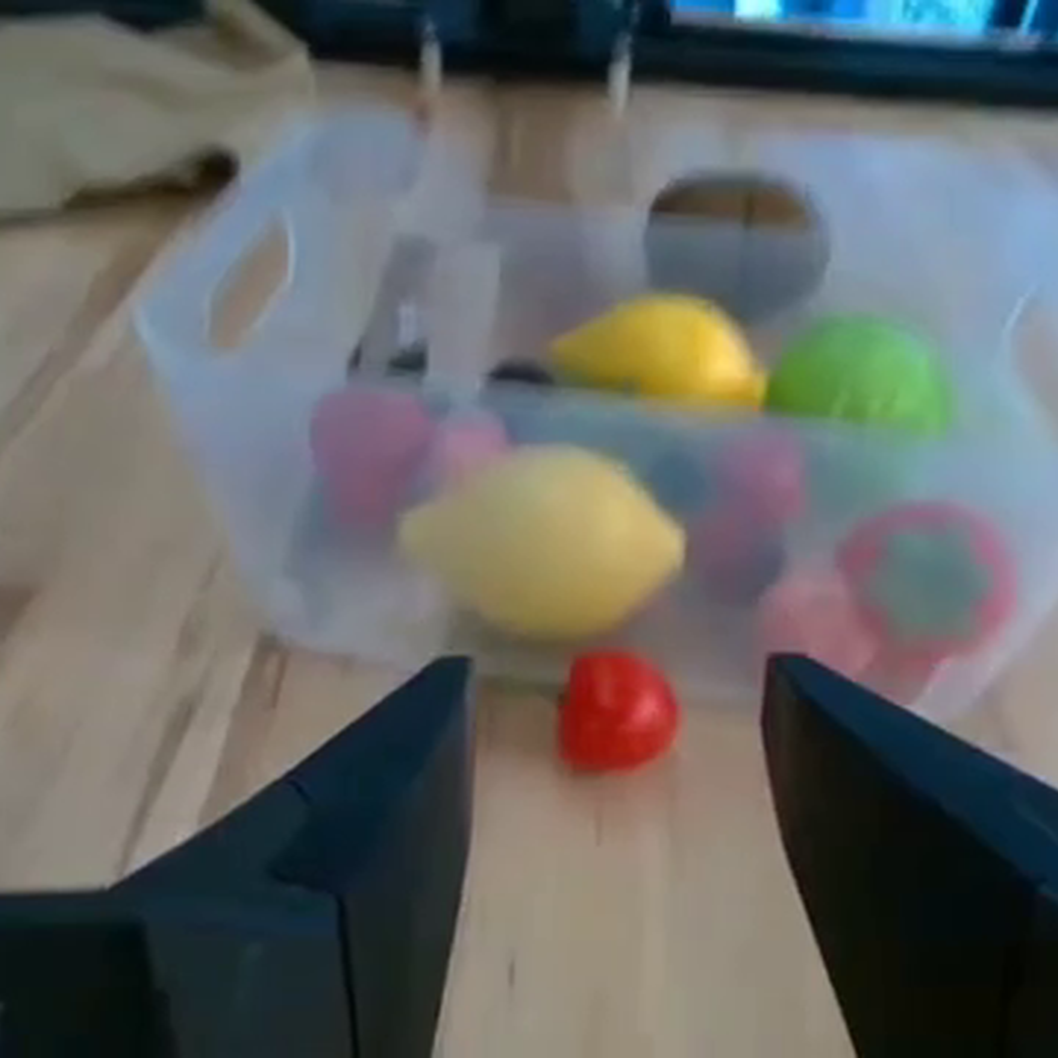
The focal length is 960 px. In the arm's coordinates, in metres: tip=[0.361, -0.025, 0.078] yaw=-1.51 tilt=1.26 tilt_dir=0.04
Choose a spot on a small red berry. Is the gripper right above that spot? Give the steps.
Small red berry: at (615, 709)
Going straight down, the gripper lands at: (561, 1042)
Gap right in the image ≈ 0.009 m
Gap up in the image ≈ 0.057 m
Image right, in the arm's axes = (cos(yaw), sin(yaw)) = (cos(-1.51), sin(-1.51)) = (0.061, -0.998)
Image up, in the arm's axes = (-sin(yaw), cos(yaw)) = (0.998, 0.061)
Move = gap right * image right + gap up * image up = 0.009 * (0.061, -0.998) + 0.057 * (0.998, 0.061) = (0.057, -0.006) m
Goal = tip + move = (0.361, -0.025) + (0.057, -0.006) = (0.418, -0.031) m
Length of the move = sqrt(0.057^2 + (-0.006)^2) = 0.057 m
Lined up (within 0.02 m)? 0.057 >= 0.02, so no
